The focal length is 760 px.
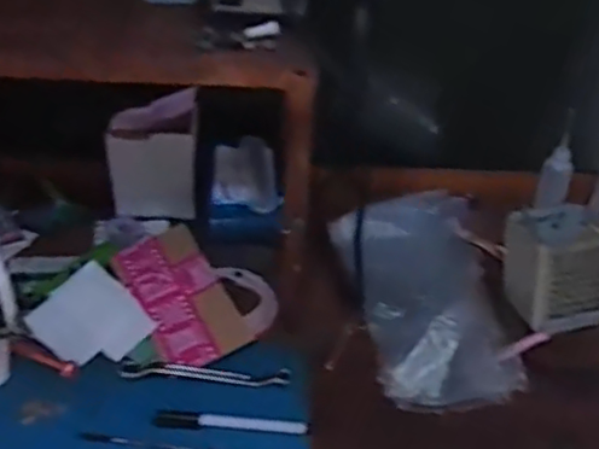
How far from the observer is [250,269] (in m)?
0.807

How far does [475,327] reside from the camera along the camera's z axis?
2.467ft

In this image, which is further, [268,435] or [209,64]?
[268,435]

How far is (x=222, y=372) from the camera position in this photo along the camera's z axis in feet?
2.339

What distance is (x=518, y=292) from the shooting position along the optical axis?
788 mm

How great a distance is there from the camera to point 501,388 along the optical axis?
0.708 m

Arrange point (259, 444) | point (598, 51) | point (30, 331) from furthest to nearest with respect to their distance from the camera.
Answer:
point (598, 51)
point (30, 331)
point (259, 444)

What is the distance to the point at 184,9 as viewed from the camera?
649 mm

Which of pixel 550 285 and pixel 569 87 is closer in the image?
pixel 550 285

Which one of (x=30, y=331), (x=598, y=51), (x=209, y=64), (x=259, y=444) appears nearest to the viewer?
(x=209, y=64)

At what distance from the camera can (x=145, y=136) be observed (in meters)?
0.847

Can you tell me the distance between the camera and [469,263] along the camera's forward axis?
2.758 feet

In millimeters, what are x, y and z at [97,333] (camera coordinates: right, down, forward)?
(-196, 106, 735)

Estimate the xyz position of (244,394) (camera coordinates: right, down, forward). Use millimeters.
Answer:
(-51, 156, 699)

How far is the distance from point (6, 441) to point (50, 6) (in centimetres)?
86.1

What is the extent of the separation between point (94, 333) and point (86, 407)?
0.082 metres

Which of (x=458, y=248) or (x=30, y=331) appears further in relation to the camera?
(x=458, y=248)

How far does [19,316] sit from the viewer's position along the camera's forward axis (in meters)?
0.761

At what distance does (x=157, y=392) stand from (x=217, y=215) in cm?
19.6

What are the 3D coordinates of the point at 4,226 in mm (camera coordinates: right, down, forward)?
(-339, 2, 873)

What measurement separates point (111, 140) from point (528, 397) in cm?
50.7

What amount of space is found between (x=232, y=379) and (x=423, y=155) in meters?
0.496

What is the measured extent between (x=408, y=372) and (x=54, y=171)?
26.26 inches
